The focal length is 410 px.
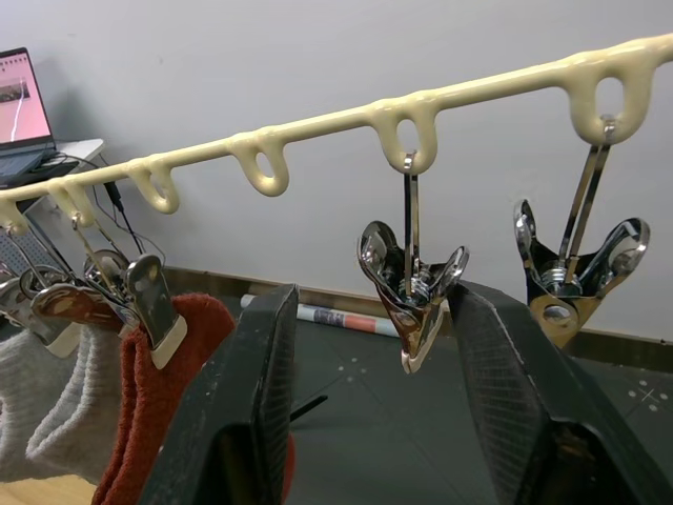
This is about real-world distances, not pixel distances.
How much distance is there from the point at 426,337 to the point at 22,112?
120.6 cm

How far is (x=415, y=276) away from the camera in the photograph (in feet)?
0.372

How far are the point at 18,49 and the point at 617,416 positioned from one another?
1286 millimetres

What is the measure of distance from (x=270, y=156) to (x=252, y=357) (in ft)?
0.222

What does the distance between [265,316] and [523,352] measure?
4.7 centimetres

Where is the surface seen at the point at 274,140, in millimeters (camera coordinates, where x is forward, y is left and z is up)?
(117, 18, 31)

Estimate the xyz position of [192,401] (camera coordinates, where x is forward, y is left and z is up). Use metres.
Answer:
(0.064, 0.023, -0.024)

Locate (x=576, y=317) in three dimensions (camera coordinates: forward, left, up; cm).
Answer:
(11.8, -7.0, -2.0)

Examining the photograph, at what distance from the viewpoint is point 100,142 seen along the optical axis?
3.178ft

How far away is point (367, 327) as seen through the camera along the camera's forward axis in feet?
3.543

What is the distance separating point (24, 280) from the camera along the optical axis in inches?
5.44

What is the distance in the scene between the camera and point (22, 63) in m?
0.954

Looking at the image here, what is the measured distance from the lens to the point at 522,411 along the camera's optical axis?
0.065 metres

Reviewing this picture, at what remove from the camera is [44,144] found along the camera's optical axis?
0.974 metres

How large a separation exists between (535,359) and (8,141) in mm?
1272

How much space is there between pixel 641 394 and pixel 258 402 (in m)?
1.118

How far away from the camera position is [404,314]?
0.114m

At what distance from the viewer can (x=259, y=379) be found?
0.065 m
